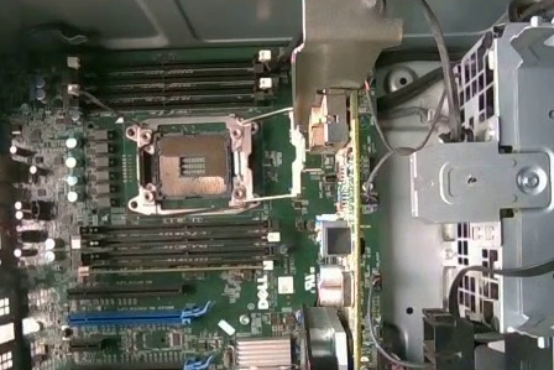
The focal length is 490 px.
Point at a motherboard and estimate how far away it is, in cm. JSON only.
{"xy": [183, 222], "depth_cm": 37.8}
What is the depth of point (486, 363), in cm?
30.8
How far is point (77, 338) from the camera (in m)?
0.382
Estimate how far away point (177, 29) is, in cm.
34.8
